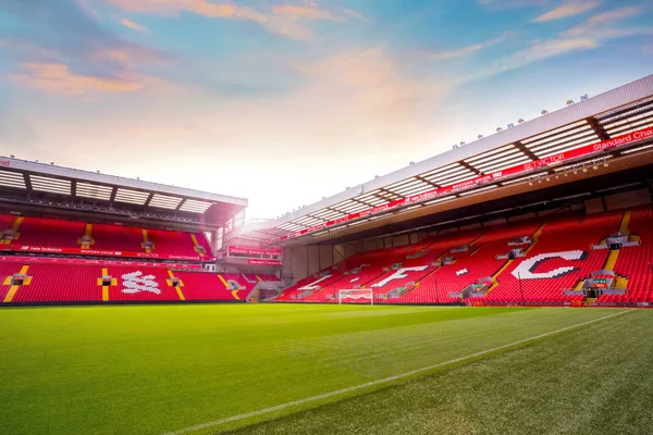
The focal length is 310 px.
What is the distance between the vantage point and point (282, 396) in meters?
2.81

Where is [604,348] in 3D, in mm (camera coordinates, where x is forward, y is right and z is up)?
(4477, 4019, -1896)

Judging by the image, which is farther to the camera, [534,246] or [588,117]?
[534,246]

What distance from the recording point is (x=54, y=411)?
2578mm

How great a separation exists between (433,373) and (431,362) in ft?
1.92

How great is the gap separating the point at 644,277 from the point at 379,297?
1500cm

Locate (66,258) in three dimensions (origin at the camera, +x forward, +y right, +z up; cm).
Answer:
(2906, -2436, -383)

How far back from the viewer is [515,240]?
23578 millimetres

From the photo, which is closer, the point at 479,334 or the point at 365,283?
the point at 479,334

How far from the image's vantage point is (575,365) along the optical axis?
360 cm

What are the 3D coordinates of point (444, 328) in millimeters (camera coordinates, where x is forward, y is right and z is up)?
(7410, 2825, -2669)

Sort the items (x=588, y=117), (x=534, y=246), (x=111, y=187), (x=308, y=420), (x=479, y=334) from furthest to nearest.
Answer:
(x=111, y=187), (x=534, y=246), (x=588, y=117), (x=479, y=334), (x=308, y=420)

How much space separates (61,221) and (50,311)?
65.9ft

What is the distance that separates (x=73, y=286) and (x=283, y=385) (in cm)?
3093

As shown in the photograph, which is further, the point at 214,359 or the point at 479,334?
the point at 479,334

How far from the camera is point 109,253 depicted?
99.7 feet

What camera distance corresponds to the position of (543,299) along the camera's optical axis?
15578 millimetres

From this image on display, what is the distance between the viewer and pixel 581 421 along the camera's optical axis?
7.13 feet

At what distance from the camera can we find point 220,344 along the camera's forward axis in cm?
601

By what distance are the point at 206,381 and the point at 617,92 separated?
1685 cm

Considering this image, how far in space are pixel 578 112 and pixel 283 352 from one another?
15.3 m

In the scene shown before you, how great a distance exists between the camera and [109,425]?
2.28 m

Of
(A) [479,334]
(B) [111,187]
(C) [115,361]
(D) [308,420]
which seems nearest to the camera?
(D) [308,420]
